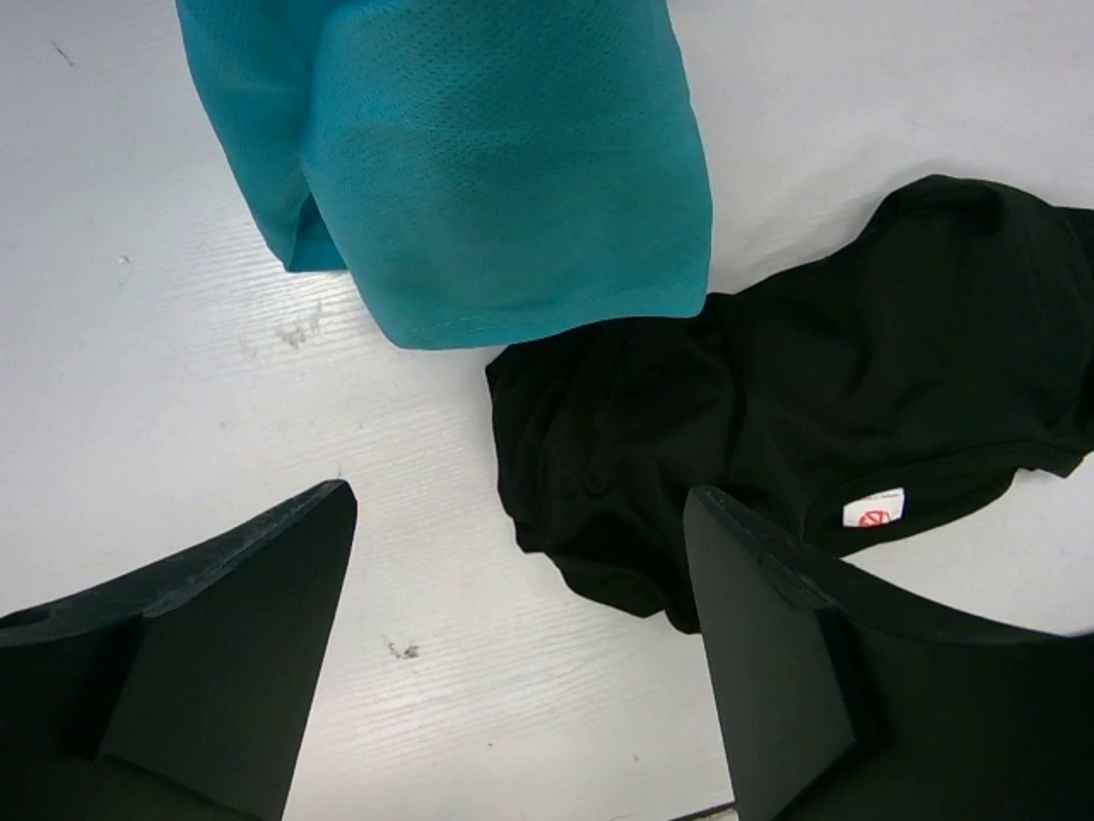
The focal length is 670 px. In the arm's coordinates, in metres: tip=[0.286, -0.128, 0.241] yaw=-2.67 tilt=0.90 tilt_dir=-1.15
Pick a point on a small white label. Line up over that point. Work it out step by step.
Small white label: at (879, 508)
Where the gripper would land: (504, 459)
Offset right in the picture ~ 0.193 m
Offset up in the picture ~ -0.024 m
Picture right, in the arm's axes = (cos(yaw), sin(yaw)) = (cos(-2.67), sin(-2.67)) = (-0.891, -0.454)
Picture up, in the arm's axes = (-sin(yaw), cos(yaw)) = (0.454, -0.891)
Move = offset right * picture right + offset up * picture up = 0.193 * (-0.891, -0.454) + (-0.024) * (0.454, -0.891) = (-0.183, -0.066) m
New position = tip + move = (0.286, -0.128) + (-0.183, -0.066) = (0.103, -0.194) m
Distance to move = sqrt((-0.183)**2 + (-0.066)**2) = 0.195 m
Lined up already (within 0.02 m)? 0.195 >= 0.02, so no
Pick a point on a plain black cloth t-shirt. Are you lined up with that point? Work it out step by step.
Plain black cloth t-shirt: at (910, 368)
Where the gripper would land: (504, 459)
Offset right in the picture ~ 0.199 m
Offset up in the picture ~ 0.047 m
Picture right, in the arm's axes = (cos(yaw), sin(yaw)) = (cos(-2.67), sin(-2.67)) = (-0.891, -0.454)
Picture up, in the arm's axes = (-sin(yaw), cos(yaw)) = (0.454, -0.891)
Move = offset right * picture right + offset up * picture up = 0.199 * (-0.891, -0.454) + 0.047 * (0.454, -0.891) = (-0.156, -0.132) m
New position = tip + move = (0.286, -0.128) + (-0.156, -0.132) = (0.130, -0.260) m
Distance to move = sqrt((-0.156)**2 + (-0.132)**2) = 0.204 m
Lined up (within 0.02 m)? 0.204 >= 0.02, so no
